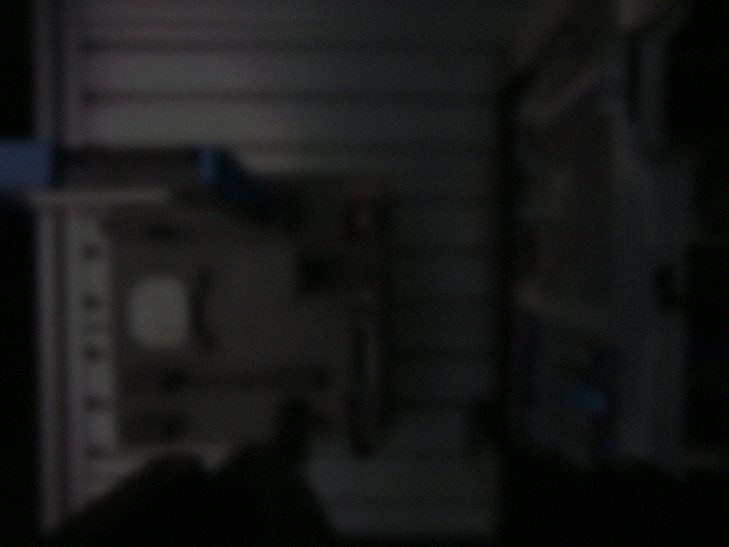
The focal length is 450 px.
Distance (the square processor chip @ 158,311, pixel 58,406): 12.1 centimetres.
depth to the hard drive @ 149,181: 19.6 centimetres.
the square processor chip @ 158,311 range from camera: 33.0 centimetres.
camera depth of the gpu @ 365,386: 27.4 centimetres.
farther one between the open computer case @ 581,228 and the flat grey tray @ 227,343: The flat grey tray.
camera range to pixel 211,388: 32.3 centimetres.
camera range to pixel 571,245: 25.1 centimetres.
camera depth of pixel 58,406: 35.2 centimetres.
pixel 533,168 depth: 30.4 centimetres.
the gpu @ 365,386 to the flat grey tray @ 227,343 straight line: 12.9 centimetres.
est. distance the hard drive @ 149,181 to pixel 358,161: 18.4 centimetres.
